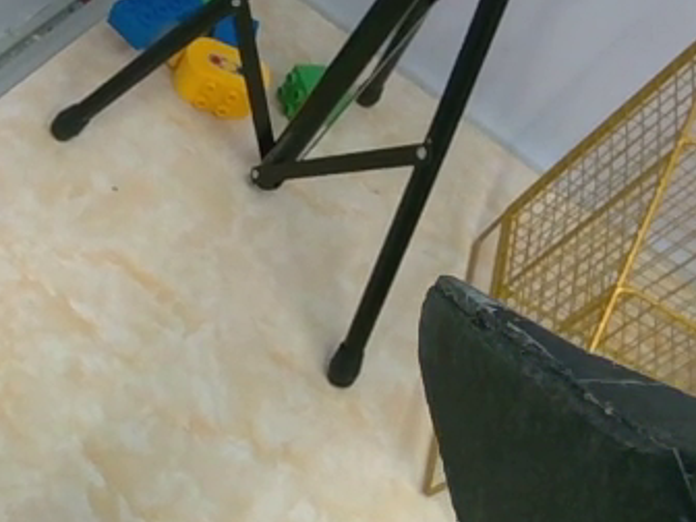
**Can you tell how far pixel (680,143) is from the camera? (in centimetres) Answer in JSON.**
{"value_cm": 50.6}

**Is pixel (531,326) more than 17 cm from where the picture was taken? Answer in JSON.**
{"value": false}

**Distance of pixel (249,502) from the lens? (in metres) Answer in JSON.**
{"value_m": 0.496}

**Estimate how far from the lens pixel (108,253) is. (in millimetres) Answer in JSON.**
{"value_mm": 529}

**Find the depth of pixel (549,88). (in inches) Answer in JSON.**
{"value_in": 30.1}

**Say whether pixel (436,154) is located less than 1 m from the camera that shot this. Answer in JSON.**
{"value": true}

